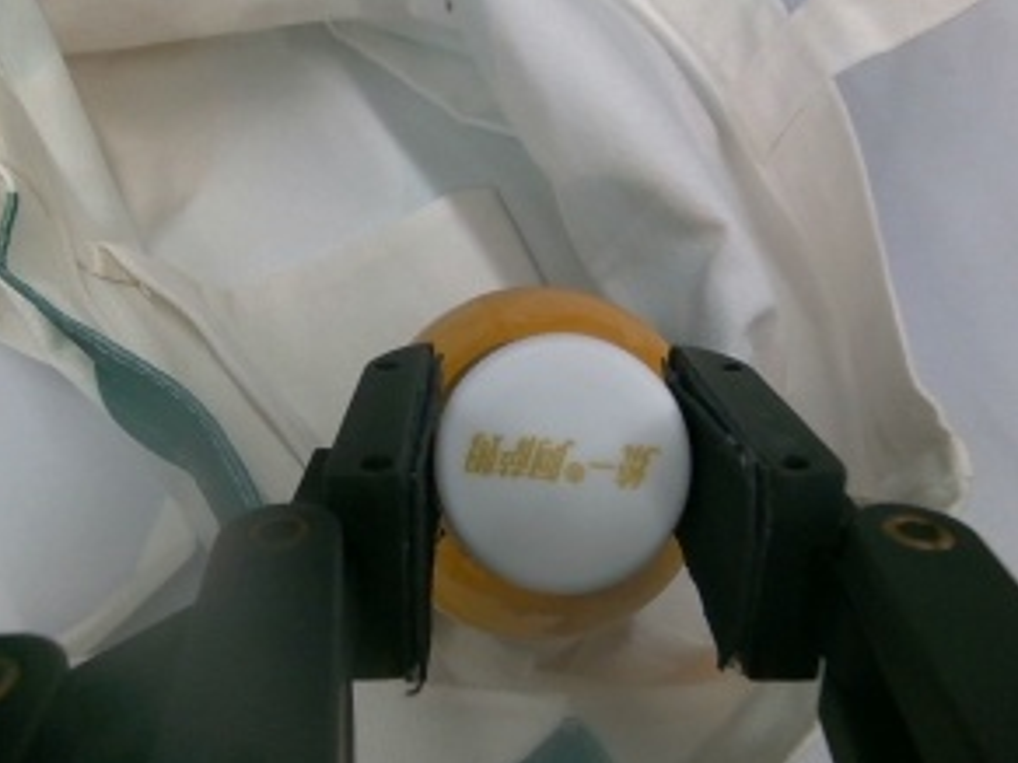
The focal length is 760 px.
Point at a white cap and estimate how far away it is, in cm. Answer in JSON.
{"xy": [561, 442], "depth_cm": 8.9}
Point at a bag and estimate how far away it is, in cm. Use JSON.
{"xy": [243, 145], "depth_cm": 26.5}
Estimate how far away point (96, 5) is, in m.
0.212
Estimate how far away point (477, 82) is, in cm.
26.1
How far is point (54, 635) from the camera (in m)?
0.249
